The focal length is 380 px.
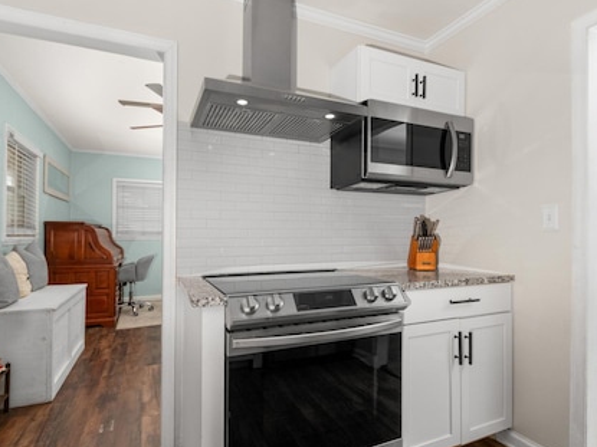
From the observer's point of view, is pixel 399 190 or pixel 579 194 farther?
pixel 399 190

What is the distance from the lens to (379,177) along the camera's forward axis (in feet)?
7.10

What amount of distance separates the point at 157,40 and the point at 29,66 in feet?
7.52

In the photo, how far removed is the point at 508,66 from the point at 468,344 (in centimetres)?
158

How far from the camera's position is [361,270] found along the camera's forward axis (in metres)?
2.50

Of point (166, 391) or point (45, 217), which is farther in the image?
point (45, 217)

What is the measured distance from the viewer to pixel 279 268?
233 cm

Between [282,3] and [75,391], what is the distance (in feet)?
9.97

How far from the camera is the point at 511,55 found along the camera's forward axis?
2.21 metres

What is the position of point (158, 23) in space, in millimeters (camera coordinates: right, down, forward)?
(-730, -1041, 2129)

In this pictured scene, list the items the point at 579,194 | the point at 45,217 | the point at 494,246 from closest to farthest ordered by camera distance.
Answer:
the point at 579,194, the point at 494,246, the point at 45,217

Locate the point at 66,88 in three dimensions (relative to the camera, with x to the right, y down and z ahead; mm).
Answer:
(-2364, -1363, 4115)

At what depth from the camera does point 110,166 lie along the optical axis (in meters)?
6.97

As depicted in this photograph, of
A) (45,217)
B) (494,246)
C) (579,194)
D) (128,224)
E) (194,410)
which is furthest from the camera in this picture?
(128,224)

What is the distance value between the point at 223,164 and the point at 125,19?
85cm

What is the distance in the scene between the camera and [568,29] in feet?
6.26

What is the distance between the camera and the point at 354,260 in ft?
8.39

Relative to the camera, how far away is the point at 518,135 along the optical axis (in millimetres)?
2134

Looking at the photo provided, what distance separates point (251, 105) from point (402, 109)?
891mm

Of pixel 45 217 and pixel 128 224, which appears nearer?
pixel 45 217

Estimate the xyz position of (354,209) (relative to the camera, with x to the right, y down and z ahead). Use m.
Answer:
(0.38, -0.09, 2.59)

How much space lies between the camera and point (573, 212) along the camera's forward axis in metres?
1.81

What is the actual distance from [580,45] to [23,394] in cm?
390
